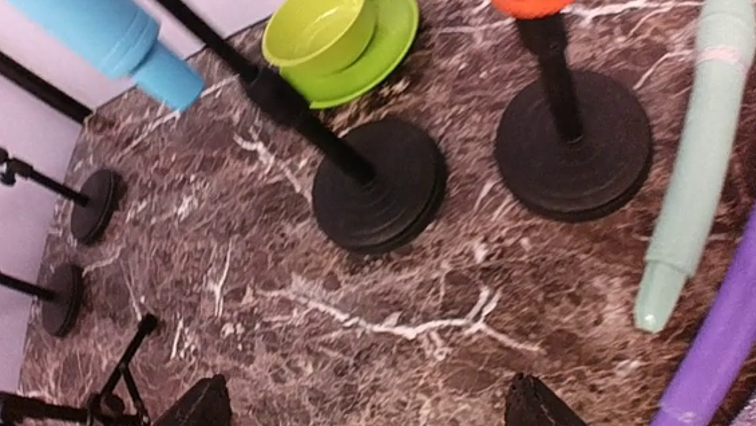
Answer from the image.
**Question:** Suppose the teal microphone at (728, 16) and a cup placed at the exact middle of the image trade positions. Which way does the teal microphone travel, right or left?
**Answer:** left

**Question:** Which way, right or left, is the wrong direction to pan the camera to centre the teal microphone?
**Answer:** left

